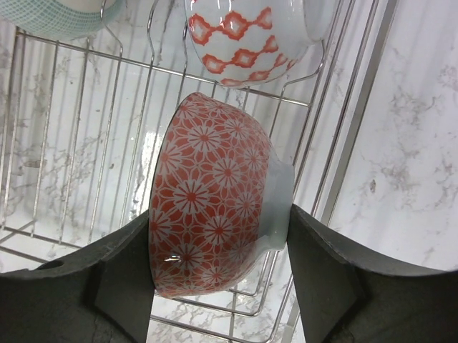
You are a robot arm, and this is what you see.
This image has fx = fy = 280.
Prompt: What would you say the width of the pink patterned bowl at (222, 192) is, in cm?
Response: I'd put it at 6.3 centimetres.

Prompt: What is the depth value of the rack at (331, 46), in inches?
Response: Roughly 10.3 inches.

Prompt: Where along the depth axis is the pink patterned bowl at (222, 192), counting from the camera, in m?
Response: About 0.112 metres from the camera.

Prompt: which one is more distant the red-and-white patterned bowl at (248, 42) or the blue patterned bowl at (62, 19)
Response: My answer is the blue patterned bowl.

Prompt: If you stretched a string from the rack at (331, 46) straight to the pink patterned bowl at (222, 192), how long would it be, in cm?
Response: That's roughly 22.1 centimetres.

